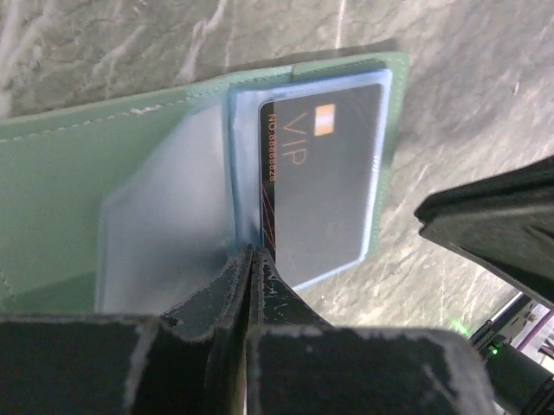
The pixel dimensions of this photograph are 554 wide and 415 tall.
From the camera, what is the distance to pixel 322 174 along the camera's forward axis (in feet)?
0.50

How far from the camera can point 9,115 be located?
0.09 metres

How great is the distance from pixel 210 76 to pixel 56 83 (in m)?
0.04

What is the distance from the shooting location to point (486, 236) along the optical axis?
0.14m

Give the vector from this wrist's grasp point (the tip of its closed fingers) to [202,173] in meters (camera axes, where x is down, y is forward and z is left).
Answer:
(-0.030, -0.024, 0.016)

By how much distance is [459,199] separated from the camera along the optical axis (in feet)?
0.49

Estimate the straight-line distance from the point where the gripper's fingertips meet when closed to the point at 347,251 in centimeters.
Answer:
5.7

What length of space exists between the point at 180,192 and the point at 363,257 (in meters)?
0.12

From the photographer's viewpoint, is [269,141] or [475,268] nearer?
[269,141]

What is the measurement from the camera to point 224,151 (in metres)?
0.13

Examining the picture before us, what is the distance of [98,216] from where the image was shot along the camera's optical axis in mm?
111

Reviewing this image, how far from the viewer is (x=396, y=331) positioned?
0.03 m

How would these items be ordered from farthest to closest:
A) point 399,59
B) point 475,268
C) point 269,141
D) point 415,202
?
1. point 475,268
2. point 415,202
3. point 399,59
4. point 269,141

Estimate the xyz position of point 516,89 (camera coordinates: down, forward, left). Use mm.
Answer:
(-73, 232, -148)

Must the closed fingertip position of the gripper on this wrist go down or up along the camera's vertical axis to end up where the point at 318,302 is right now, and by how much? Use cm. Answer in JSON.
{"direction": "down", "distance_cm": 3.4}

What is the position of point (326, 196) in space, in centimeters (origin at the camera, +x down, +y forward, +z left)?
(-0.5, 15.9, -2.1)

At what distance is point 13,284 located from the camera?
105 mm

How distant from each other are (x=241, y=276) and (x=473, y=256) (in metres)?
0.10

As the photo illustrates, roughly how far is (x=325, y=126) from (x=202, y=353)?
0.374 feet

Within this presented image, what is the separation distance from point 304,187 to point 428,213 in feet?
0.17

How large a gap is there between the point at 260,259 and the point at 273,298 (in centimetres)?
3.3

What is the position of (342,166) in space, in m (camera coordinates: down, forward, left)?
(-0.017, 0.157, -0.027)

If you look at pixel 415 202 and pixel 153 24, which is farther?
pixel 415 202

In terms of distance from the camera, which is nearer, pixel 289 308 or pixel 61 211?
pixel 289 308

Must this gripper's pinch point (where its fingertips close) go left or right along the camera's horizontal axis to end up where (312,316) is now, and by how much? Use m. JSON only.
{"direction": "right", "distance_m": 0.017}

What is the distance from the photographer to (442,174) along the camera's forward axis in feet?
0.74

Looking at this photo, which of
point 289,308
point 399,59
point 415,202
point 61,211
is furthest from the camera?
point 415,202
